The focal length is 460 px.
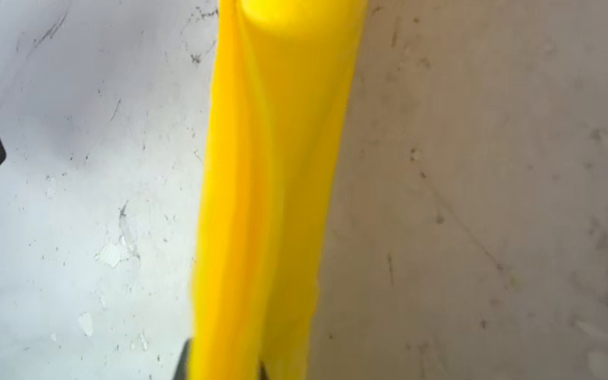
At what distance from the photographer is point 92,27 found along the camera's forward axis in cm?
22.7

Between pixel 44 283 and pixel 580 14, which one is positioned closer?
pixel 580 14

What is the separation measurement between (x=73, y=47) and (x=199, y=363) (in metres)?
0.234

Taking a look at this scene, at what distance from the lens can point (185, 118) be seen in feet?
0.568

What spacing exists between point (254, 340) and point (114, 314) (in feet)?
0.554

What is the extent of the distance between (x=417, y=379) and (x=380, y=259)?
2.5 cm

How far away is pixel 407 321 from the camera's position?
0.121 metres

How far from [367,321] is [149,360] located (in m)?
0.109

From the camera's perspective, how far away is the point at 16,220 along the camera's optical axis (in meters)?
0.310

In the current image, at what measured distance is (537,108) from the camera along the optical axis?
100 mm

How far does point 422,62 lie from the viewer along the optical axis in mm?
113

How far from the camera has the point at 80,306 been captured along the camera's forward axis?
0.237 metres

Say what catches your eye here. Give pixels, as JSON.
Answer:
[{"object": "napkin", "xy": [292, 97]}]

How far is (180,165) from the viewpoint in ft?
0.580

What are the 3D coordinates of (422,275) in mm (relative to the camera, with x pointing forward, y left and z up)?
(118, -26, -17)

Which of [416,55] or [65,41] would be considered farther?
[65,41]

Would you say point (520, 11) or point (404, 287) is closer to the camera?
point (520, 11)

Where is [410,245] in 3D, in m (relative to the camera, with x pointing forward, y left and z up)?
(0.119, -0.024, -0.011)
